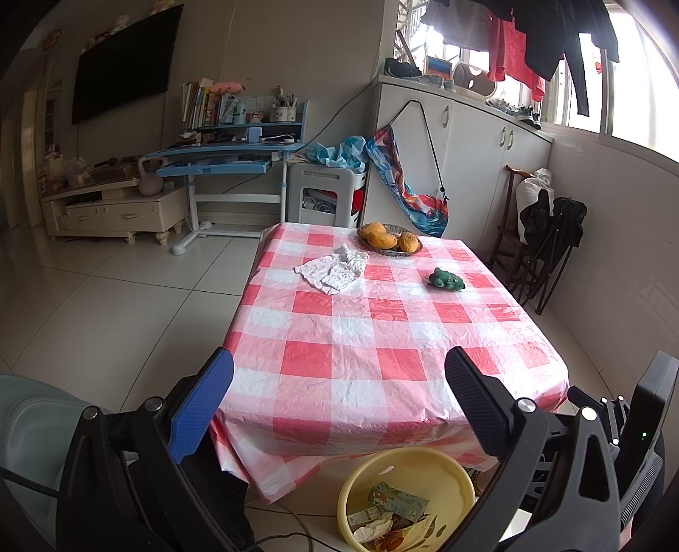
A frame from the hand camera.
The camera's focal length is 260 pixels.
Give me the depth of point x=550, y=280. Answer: 1119 mm
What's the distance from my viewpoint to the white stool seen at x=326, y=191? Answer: 1316 mm
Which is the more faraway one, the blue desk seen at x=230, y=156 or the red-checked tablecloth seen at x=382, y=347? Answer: the blue desk
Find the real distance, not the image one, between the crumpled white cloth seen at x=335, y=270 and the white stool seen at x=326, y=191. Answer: 956 mm
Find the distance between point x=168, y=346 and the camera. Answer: 754 mm
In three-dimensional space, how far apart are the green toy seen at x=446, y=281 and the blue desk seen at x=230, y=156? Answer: 1084 mm
